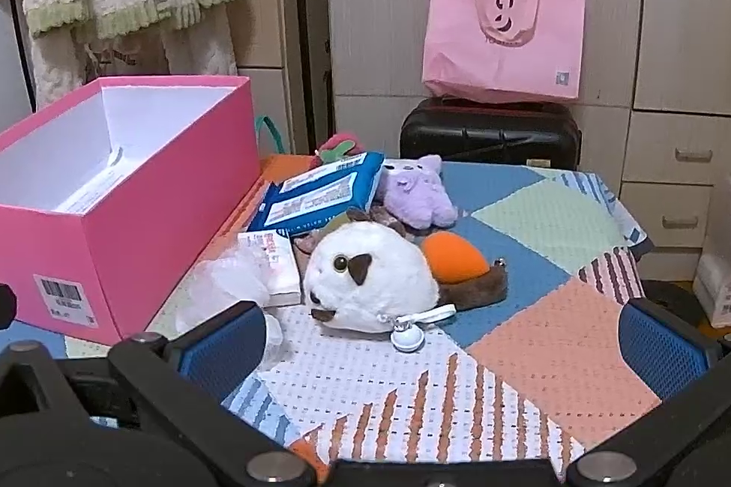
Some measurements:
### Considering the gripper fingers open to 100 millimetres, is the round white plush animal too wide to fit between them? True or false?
false

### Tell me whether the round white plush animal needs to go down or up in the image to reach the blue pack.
up

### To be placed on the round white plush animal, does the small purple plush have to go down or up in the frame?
down

